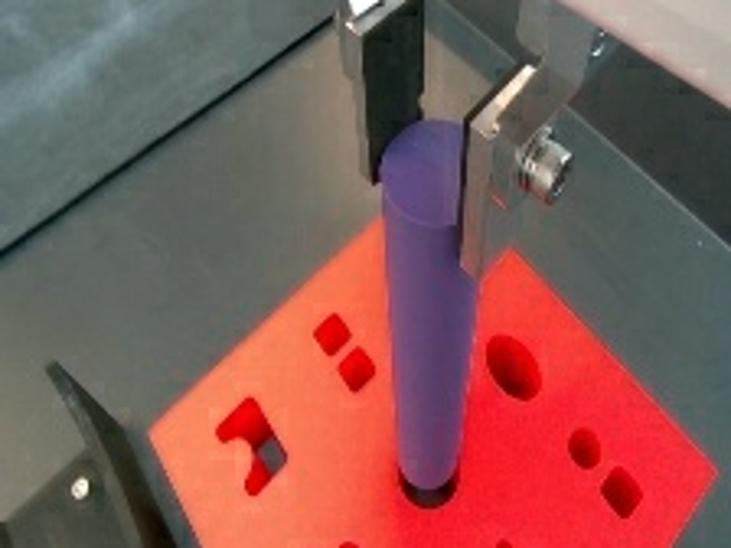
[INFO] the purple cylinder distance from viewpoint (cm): 16
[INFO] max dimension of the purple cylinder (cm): 14
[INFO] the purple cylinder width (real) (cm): 3
